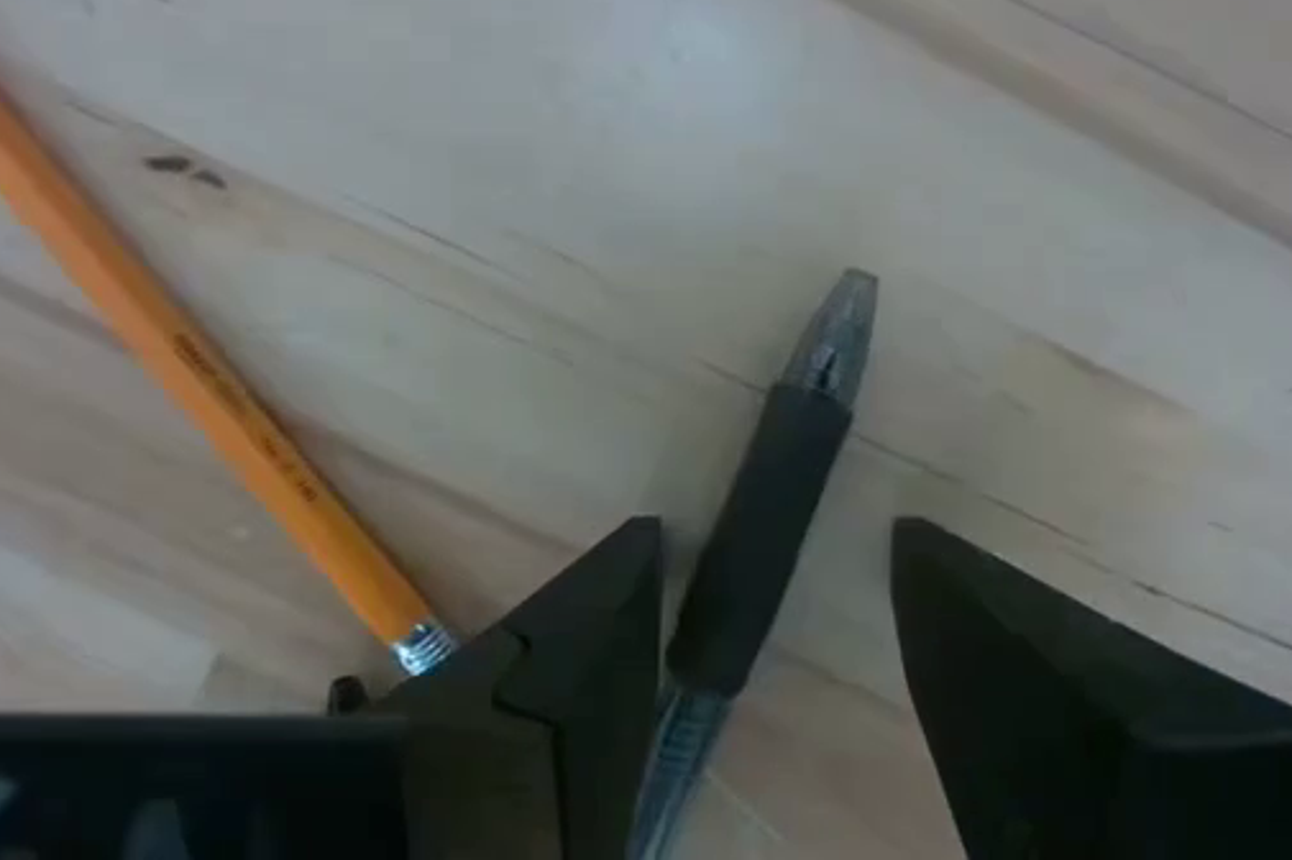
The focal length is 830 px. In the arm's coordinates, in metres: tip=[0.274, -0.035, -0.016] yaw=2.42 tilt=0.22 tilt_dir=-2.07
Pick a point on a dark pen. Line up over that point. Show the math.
Dark pen: at (758, 515)
Spot straight below the gripper: (780, 546)
Gap right in the image ~ -0.002 m
Gap up in the image ~ 0.006 m
Image right, in the arm's axes = (cos(yaw), sin(yaw)) = (cos(2.42), sin(2.42)) = (-0.751, 0.661)
Image up, in the arm's axes = (-sin(yaw), cos(yaw)) = (-0.661, -0.751)
Move = gap right * image right + gap up * image up = -0.002 * (-0.751, 0.661) + 0.006 * (-0.661, -0.751) = (-0.002, -0.006) m
Goal = tip + move = (0.274, -0.035) + (-0.002, -0.006) = (0.272, -0.041) m
Length of the move = sqrt((-0.002)**2 + (-0.006)**2) = 0.006 m
Lined up already (within 0.02 m)? 0.006 < 0.02, so yes
